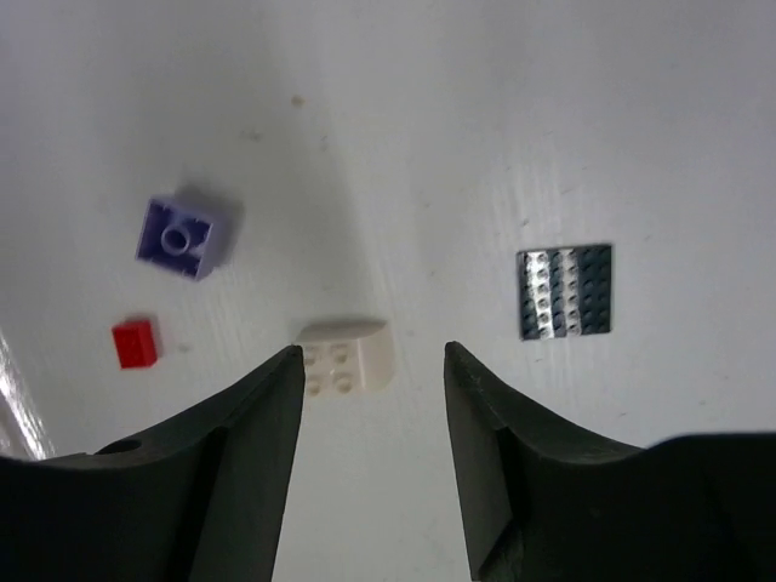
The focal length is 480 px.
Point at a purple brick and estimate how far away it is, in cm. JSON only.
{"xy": [182, 239], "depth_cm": 22.9}
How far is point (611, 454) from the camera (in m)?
0.061
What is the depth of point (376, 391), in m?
0.252
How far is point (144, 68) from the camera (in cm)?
22.5
